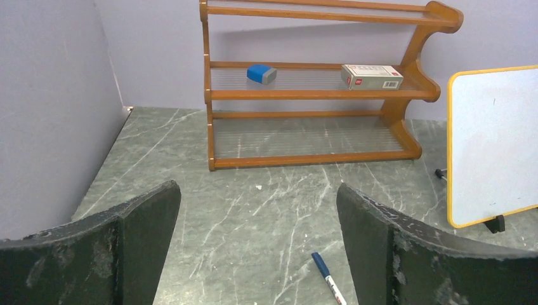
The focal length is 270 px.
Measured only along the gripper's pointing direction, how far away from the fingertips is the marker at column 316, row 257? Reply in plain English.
The gripper's remaining advance to be level with the marker at column 316, row 257 is 7.2 centimeters.
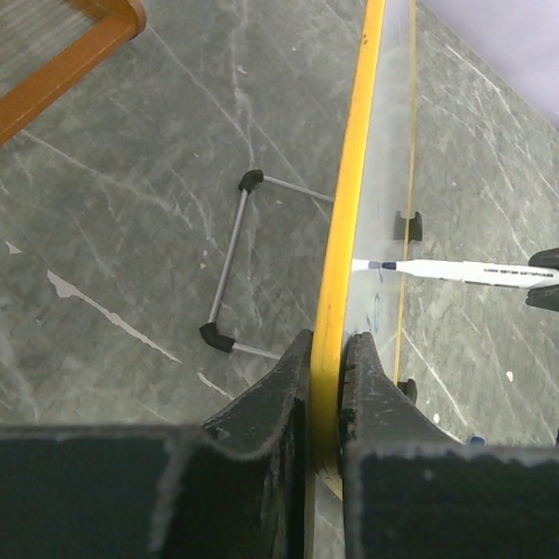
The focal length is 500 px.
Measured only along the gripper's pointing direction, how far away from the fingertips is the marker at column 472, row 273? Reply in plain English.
The gripper's remaining advance to be level with the marker at column 472, row 273 is 6.0 centimeters.
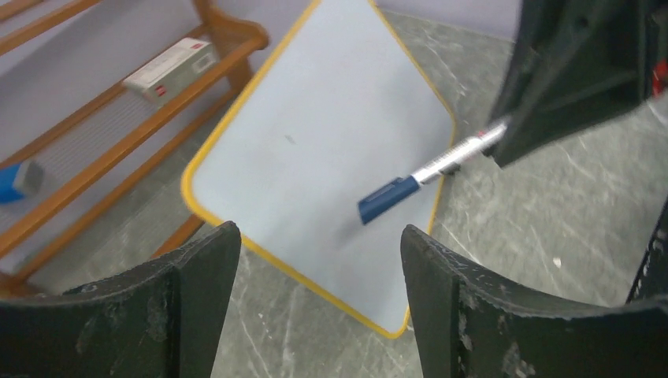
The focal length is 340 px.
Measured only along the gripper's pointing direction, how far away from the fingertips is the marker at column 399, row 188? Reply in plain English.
The gripper's remaining advance to be level with the marker at column 399, row 188 is 5.2 centimeters.
